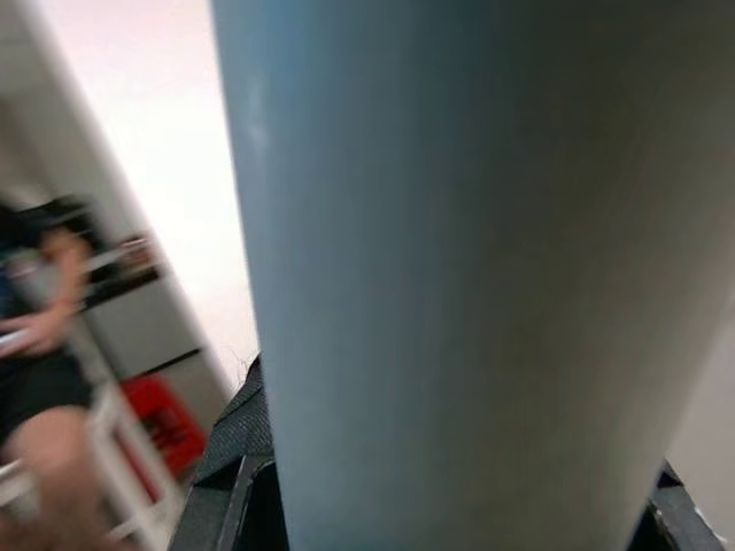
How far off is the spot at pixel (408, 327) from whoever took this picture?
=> approximately 0.045 metres
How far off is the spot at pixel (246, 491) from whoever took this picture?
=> approximately 0.063 metres
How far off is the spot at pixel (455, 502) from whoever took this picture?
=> approximately 0.056 metres
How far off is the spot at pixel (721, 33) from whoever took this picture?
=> approximately 0.037 metres
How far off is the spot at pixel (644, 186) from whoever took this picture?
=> approximately 0.039 metres
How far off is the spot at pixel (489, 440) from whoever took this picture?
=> approximately 0.050 metres
